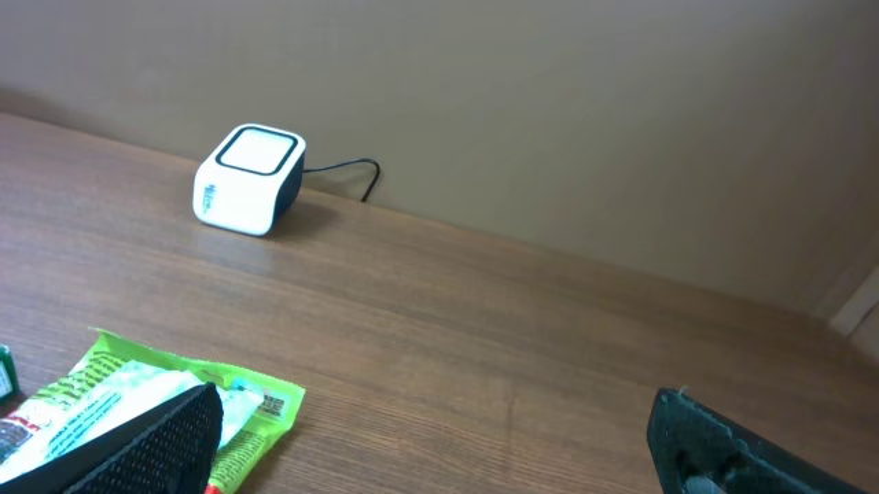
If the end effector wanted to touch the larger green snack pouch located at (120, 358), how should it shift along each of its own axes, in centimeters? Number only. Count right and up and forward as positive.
-19.6, -10.7, 14.7
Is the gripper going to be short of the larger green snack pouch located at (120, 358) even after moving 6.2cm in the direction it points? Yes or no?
Yes.
